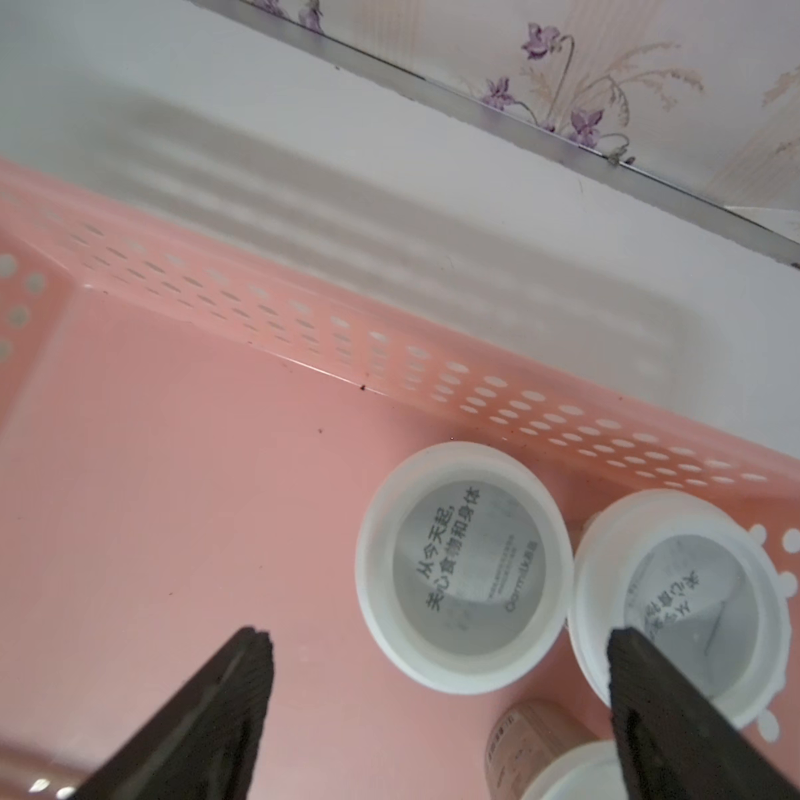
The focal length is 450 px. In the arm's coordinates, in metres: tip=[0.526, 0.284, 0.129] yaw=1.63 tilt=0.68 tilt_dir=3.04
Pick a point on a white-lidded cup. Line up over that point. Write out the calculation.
White-lidded cup: pixel (463, 551)
Going straight down, the gripper lands at: (411, 608)
Offset right in the picture: about 0.017 m
Offset up in the picture: about 0.014 m
Picture right, in the arm's axes = (cos(yaw), sin(yaw)) = (cos(1.63), sin(1.63)) = (-0.059, 0.998)
Picture up, in the arm's axes = (-sin(yaw), cos(yaw)) = (-0.998, -0.059)
Move = offset right * picture right + offset up * picture up = 0.017 * (-0.059, 0.998) + 0.014 * (-0.998, -0.059) = (-0.015, 0.016) m
New position = tip + move = (0.526, 0.284) + (-0.015, 0.016) = (0.511, 0.300) m
Distance to move = sqrt((-0.015)^2 + 0.016^2) = 0.022 m
Lined up already (within 0.02 m)? 0.022 >= 0.02, so no
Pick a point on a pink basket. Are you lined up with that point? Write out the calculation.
Pink basket: pixel (103, 493)
Going straight down, the gripper lands at: (411, 608)
Offset right in the picture: about -0.131 m
Offset up in the picture: about 0.031 m
Picture right, in the arm's axes = (cos(yaw), sin(yaw)) = (cos(1.63), sin(1.63)) = (-0.059, 0.998)
Picture up, in the arm's axes = (-sin(yaw), cos(yaw)) = (-0.998, -0.059)
Move = offset right * picture right + offset up * picture up = -0.131 * (-0.059, 0.998) + 0.031 * (-0.998, -0.059) = (-0.023, -0.133) m
New position = tip + move = (0.526, 0.284) + (-0.023, -0.133) = (0.503, 0.151) m
Distance to move = sqrt((-0.023)^2 + (-0.133)^2) = 0.135 m
Lined up (within 0.02 m)? 0.135 >= 0.02, so no
